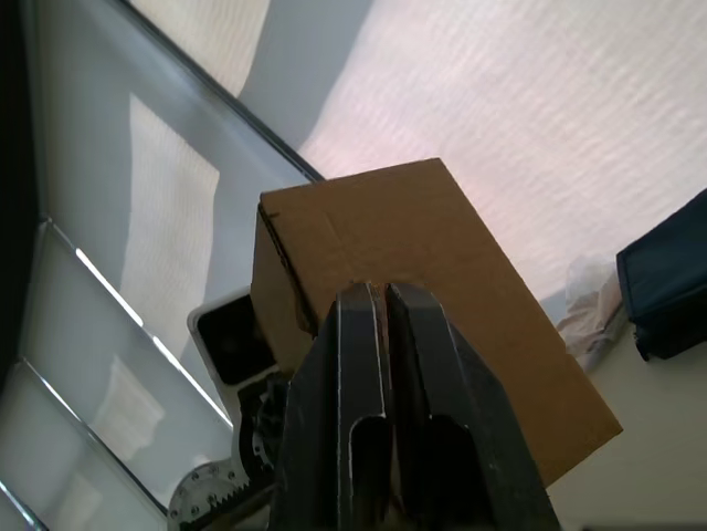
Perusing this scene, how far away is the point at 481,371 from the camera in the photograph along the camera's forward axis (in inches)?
2.79

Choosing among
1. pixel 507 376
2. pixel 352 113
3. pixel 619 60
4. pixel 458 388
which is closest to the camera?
pixel 458 388

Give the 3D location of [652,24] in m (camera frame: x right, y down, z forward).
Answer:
(0.391, -0.311, 0.557)

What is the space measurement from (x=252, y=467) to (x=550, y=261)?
719 mm

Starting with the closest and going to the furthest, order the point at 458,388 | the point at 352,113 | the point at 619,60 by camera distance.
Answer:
the point at 458,388, the point at 619,60, the point at 352,113

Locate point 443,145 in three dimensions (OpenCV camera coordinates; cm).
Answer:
(16.9, -22.0, 81.0)

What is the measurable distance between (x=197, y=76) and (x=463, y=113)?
26.25 inches

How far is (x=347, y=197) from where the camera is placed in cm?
13.2

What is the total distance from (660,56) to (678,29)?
0.111 feet

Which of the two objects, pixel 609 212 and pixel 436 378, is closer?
pixel 436 378

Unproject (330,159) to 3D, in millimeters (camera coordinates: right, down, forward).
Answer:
(-50, -227, 958)

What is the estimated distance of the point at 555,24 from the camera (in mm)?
624

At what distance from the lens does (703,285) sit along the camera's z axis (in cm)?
37.0

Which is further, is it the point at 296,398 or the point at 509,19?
the point at 509,19

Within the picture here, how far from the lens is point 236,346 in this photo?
0.224m

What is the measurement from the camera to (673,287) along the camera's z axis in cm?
39.9

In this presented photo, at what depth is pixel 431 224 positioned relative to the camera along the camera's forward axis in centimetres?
13.1

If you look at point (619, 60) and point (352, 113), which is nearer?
point (619, 60)

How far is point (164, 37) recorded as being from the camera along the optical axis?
1.037m

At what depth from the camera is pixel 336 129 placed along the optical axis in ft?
3.009

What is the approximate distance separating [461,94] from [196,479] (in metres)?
0.707

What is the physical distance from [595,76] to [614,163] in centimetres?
13.1

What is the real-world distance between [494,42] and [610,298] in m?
0.434
